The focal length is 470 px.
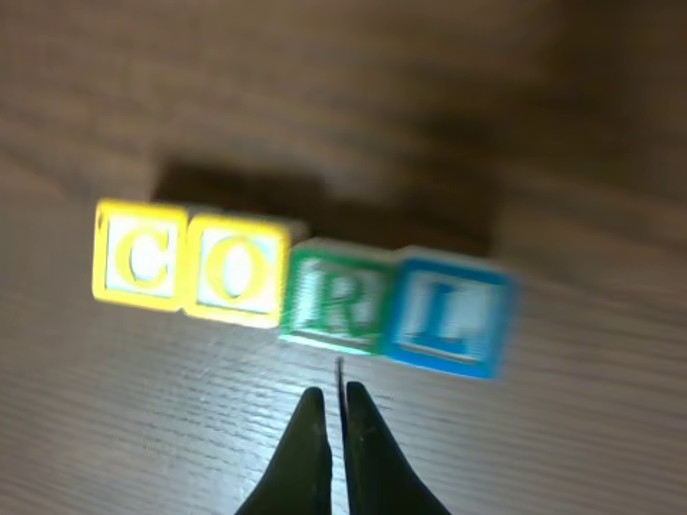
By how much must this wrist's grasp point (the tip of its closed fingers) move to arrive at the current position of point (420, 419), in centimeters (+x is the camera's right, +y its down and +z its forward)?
(3.1, 2.1, 6.6)

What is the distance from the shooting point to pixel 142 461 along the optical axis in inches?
6.88

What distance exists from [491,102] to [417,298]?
6.9cm

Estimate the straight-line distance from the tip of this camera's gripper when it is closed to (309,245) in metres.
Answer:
0.052

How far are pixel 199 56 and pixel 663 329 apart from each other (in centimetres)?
17.5

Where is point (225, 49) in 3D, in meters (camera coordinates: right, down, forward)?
(-0.040, -0.071, 0.155)

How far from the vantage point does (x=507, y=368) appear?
15.6cm

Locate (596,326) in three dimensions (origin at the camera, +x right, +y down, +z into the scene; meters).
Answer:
(0.080, 0.022, 0.151)

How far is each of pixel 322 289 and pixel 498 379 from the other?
7.1cm

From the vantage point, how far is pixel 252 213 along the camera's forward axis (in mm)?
160

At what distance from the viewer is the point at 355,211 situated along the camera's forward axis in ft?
0.510

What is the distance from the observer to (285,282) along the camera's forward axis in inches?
5.13

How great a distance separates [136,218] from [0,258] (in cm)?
8.4

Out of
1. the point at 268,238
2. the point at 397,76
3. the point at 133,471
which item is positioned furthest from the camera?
the point at 133,471

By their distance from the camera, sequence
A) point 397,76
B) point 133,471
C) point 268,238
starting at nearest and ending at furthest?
point 268,238 < point 397,76 < point 133,471

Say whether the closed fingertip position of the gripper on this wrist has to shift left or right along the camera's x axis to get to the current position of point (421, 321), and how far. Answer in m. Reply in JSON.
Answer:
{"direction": "right", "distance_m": 0.026}

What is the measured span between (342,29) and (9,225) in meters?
0.144

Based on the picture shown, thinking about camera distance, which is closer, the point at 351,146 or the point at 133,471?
the point at 351,146

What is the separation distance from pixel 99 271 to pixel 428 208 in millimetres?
104

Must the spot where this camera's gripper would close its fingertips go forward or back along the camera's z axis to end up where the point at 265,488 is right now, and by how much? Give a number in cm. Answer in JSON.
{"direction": "back", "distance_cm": 3.5}

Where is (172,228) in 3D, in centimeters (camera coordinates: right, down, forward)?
(-5.0, -0.8, 13.2)

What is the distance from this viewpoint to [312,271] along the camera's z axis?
128 mm

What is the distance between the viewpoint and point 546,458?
0.157m

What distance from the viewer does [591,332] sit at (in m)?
0.151

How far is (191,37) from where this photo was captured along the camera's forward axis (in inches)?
6.13

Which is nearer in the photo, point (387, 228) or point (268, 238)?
point (268, 238)

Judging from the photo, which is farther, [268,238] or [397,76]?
[397,76]
